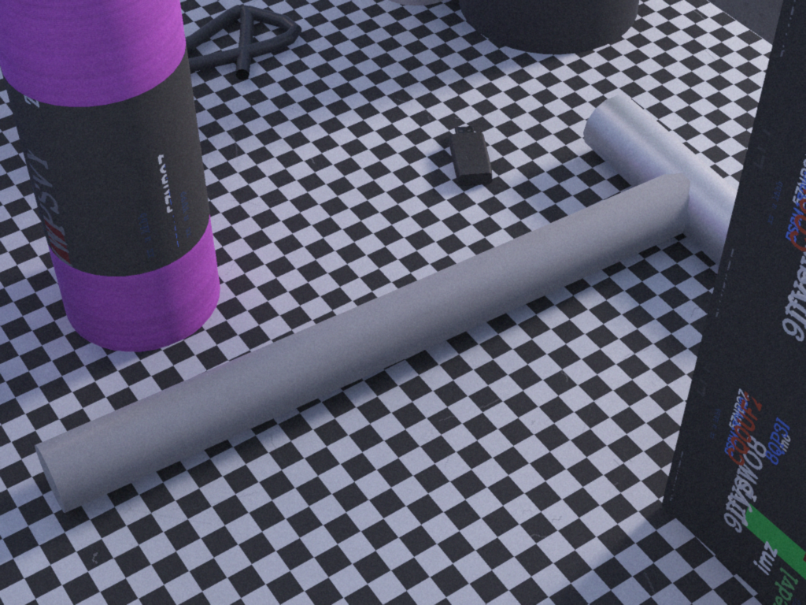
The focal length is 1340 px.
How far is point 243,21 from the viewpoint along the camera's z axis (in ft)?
2.09

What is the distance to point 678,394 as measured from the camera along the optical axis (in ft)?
1.60

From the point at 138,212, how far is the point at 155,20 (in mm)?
71

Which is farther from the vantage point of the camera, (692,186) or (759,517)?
(692,186)

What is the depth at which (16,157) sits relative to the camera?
578 millimetres

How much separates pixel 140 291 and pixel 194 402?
52mm

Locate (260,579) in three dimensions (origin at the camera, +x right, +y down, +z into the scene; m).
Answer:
(-0.046, 0.089, 0.433)

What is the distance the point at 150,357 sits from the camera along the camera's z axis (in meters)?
0.50

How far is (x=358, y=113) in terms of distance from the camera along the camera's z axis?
59.9 centimetres

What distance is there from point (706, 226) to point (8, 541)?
28.1 centimetres

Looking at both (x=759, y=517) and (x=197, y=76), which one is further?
(x=197, y=76)

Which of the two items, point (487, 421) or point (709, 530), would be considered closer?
point (709, 530)

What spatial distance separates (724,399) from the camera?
0.40m

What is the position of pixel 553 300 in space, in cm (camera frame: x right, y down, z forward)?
(5.8, -0.1, 51.9)

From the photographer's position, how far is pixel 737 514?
41.7 centimetres

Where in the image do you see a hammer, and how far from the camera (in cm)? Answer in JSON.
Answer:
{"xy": [408, 313], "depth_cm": 48.1}

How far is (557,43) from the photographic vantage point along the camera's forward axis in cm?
62.5

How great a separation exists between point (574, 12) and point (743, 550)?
28.5 cm
